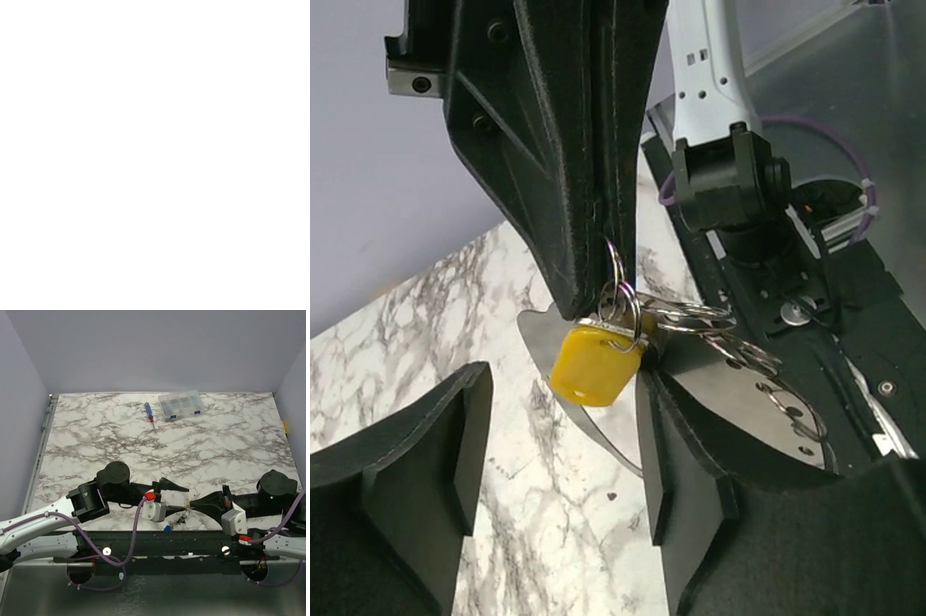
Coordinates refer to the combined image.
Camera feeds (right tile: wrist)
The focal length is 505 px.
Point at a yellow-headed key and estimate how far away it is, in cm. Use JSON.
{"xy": [593, 363], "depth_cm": 13.3}
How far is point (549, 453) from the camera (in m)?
0.516
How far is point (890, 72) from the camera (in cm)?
52.8
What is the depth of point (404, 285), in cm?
82.8
